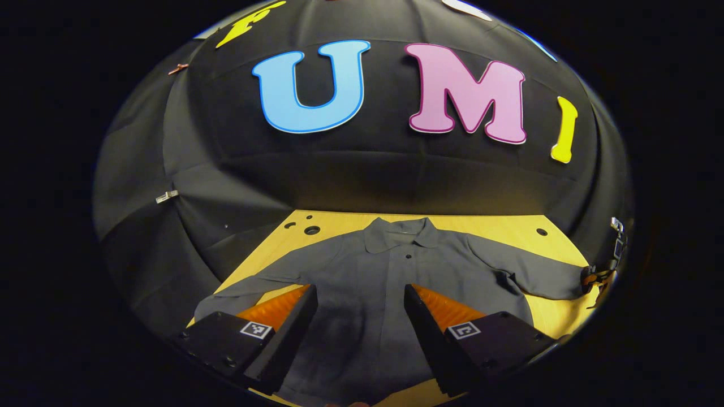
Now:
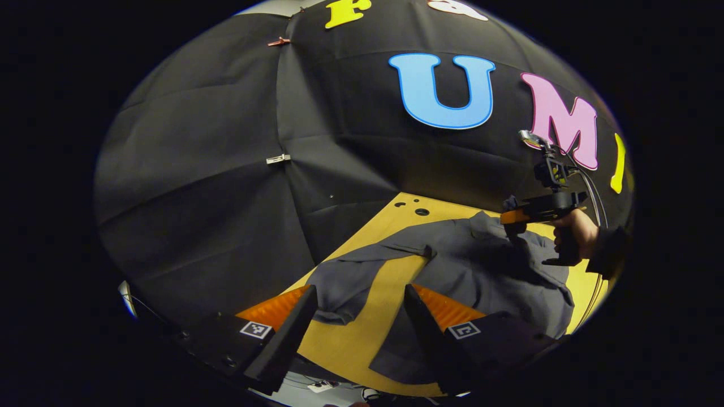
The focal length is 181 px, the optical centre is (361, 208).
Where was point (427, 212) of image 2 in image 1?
[318, 230]
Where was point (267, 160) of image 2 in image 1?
[156, 200]
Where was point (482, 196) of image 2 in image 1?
[380, 199]
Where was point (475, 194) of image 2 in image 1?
[373, 199]
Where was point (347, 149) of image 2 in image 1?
[229, 174]
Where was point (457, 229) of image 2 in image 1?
[346, 246]
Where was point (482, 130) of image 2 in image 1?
[354, 125]
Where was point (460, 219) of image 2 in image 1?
[352, 232]
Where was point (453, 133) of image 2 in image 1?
[322, 136]
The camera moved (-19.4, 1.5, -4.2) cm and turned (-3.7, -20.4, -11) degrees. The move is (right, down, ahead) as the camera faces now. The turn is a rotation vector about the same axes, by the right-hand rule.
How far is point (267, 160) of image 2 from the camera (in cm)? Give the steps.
In image 1: (156, 200)
Lens distortion: too large to triangulate
Depth by eye: about 59.7 cm
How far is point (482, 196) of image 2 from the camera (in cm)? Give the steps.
In image 1: (380, 199)
Lens distortion: too large to triangulate
Depth by eye: about 56.2 cm
